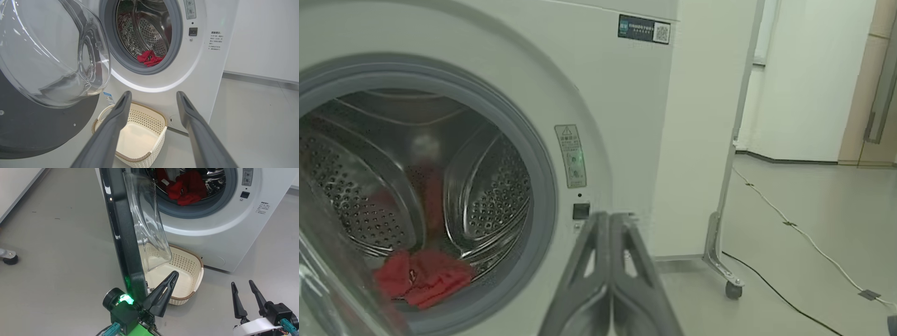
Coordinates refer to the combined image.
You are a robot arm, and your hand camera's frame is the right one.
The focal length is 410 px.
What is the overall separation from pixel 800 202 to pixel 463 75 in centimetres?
225.0

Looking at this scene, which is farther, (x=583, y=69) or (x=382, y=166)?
(x=382, y=166)

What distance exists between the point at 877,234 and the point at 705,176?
4.083 feet

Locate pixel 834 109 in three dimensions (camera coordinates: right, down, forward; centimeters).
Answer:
(188.7, -45.6, 312.0)

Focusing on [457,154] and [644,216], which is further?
[457,154]

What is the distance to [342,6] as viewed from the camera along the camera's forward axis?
0.322 m

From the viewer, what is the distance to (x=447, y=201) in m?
0.722

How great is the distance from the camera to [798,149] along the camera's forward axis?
3.143 metres

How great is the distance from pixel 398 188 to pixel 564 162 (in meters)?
0.431

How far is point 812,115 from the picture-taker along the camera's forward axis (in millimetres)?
3083

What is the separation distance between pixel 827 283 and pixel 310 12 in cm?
156.4

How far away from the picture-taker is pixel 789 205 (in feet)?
7.133

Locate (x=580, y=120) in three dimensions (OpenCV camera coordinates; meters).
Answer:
(-0.018, -0.051, 0.438)

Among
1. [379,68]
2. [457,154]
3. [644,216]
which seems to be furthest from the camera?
[457,154]

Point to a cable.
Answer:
(816, 253)

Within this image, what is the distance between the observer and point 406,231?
755 millimetres

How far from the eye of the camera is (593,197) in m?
0.477

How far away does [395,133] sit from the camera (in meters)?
0.706

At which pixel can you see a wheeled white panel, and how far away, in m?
(731,280), 1.210 m
